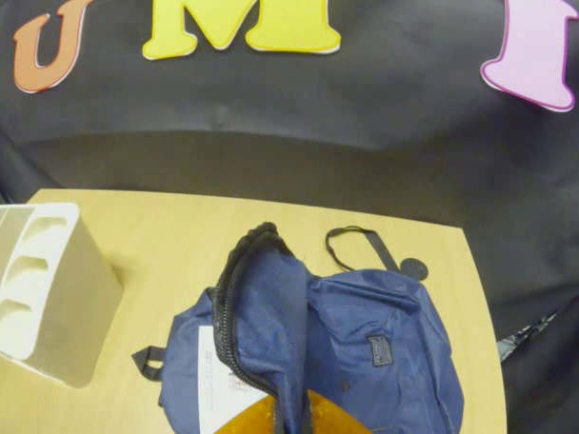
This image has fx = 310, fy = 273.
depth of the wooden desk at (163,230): 62.1 centimetres
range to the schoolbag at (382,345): 37.8 centimetres
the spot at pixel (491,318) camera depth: 74.3 centimetres
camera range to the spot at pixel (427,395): 30.6 centimetres
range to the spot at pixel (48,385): 30.8 centimetres
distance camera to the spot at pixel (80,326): 33.6 centimetres
